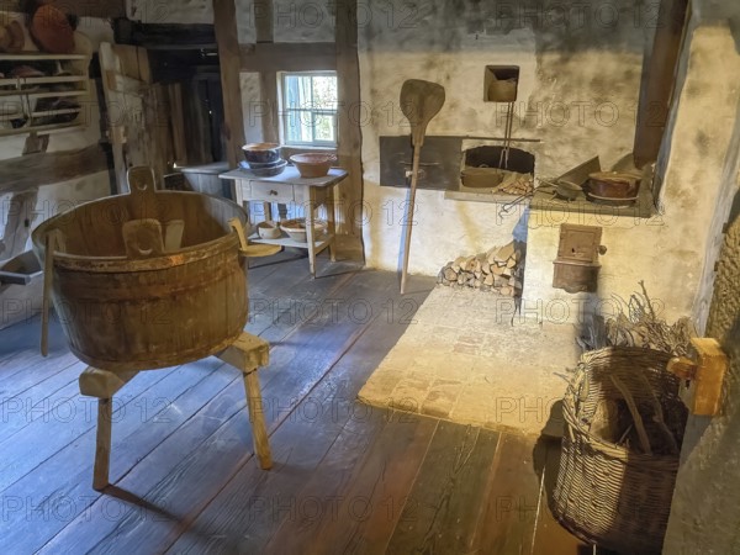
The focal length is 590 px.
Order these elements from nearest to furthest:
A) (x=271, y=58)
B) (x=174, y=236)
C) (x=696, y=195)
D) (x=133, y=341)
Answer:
(x=133, y=341), (x=174, y=236), (x=696, y=195), (x=271, y=58)

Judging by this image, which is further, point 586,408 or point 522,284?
point 522,284

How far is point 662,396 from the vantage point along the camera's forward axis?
2.23 metres

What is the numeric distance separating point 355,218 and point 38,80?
2.23 meters

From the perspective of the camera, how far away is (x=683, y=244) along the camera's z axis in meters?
3.21

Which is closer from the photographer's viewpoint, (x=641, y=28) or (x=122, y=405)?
(x=122, y=405)

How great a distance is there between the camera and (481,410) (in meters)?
2.73

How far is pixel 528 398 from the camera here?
280 cm

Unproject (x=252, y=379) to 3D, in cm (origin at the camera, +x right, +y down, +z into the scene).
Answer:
(-46, 40, 232)

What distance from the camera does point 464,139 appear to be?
394cm

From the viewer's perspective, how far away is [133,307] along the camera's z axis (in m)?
1.92

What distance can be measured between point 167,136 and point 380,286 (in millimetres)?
2169

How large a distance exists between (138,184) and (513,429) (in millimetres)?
1924

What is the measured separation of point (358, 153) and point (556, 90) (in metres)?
1.42

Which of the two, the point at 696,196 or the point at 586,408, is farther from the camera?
the point at 696,196

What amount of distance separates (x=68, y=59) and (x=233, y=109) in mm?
1143

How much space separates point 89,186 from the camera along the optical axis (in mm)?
4277

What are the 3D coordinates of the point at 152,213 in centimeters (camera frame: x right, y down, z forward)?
(-93, -27, 252)

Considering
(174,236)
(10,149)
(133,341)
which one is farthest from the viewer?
(10,149)

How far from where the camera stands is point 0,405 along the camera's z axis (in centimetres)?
281

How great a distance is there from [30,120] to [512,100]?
9.82 feet

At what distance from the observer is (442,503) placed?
2.22 metres

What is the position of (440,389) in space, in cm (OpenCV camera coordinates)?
(35, 55, 290)
